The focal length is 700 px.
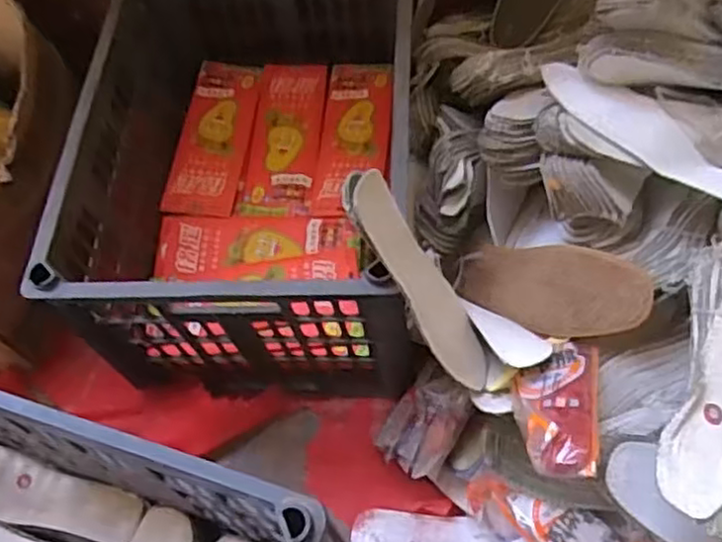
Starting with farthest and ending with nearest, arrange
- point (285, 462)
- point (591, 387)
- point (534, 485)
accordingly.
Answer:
point (285, 462) > point (534, 485) > point (591, 387)

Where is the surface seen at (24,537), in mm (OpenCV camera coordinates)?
(-354, 280, 737)

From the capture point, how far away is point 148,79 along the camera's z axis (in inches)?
32.70

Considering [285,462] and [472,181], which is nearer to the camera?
[472,181]

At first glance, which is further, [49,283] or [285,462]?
[285,462]

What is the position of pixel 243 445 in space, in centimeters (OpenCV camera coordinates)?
(-13.6, 20.3, 81.4)

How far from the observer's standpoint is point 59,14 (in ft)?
2.998

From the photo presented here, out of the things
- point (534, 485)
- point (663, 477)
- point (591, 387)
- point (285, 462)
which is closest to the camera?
point (663, 477)

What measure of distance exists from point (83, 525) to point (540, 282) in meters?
0.530

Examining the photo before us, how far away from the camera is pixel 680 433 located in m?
0.512

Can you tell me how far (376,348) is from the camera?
709 millimetres

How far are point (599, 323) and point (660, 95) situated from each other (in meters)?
0.218

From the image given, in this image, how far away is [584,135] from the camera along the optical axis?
61.2cm

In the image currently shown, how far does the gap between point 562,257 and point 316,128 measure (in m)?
0.418

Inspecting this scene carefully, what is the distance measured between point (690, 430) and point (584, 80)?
1.078ft

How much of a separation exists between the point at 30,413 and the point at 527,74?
57.1 cm

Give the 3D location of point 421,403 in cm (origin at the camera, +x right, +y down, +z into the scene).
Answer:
(6.3, 13.7, 72.5)

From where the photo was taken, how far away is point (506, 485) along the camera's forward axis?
26.17 inches

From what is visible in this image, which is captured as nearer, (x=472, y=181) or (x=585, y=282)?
(x=585, y=282)

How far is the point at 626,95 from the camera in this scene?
645 millimetres

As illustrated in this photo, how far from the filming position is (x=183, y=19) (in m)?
0.920

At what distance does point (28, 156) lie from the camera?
2.487 feet

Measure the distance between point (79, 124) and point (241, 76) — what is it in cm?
31.2
